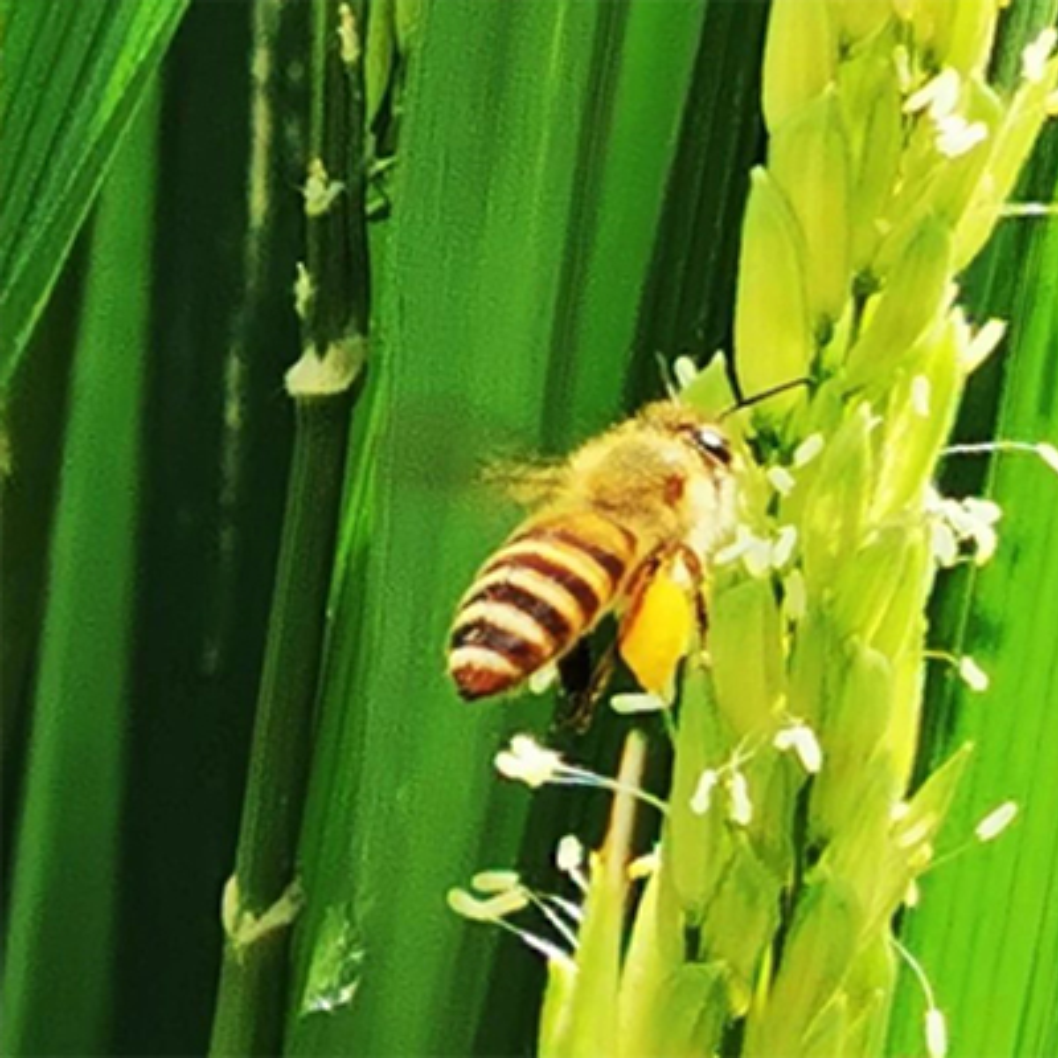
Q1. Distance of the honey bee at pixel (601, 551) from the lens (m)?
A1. 0.113

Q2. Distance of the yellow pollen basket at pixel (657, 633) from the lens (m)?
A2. 0.113

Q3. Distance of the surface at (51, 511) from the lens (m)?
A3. 0.129

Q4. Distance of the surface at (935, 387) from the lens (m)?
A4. 0.092

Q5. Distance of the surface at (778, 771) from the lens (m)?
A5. 0.093

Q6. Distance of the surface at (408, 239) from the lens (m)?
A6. 0.117

